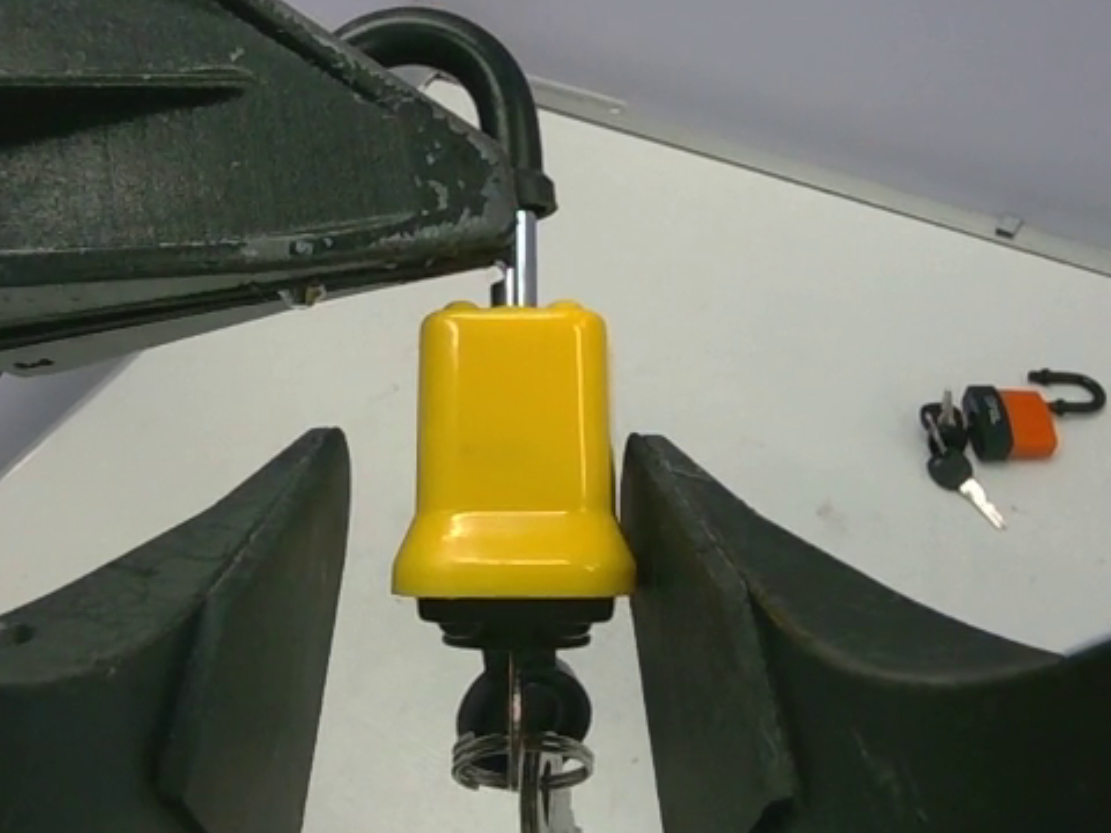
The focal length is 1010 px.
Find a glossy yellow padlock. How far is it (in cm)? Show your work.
Pixel: (512, 537)
Edges: (513, 306), (513, 598)
Span in the image = 598 - 306 = 292 px
Real span ≈ 3.3 cm
Depth = focal length · real span / span in the image = 1010 · 3.3 / 292 = 11.4 cm
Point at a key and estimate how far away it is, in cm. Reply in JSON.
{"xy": [947, 468], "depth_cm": 57.7}
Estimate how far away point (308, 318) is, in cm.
74.5
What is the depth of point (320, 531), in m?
0.127
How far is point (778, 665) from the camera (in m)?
0.069
